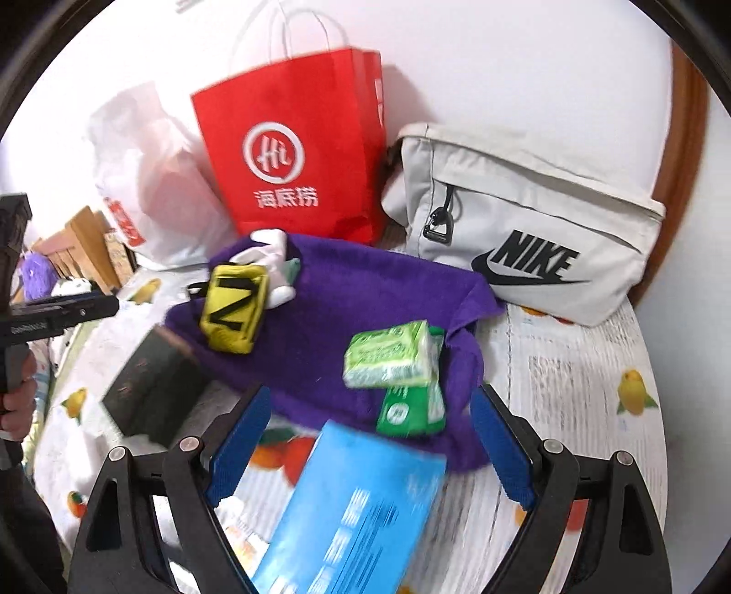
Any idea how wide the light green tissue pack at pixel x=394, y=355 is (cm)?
4.9 cm.
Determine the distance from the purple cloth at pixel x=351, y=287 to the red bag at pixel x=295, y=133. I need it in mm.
199 mm.
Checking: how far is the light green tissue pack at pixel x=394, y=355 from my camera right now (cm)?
22.8 cm.
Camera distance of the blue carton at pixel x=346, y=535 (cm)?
12.7 cm.
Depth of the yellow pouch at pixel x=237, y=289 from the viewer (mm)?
298 mm.
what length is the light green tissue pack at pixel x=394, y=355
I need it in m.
0.074 m.
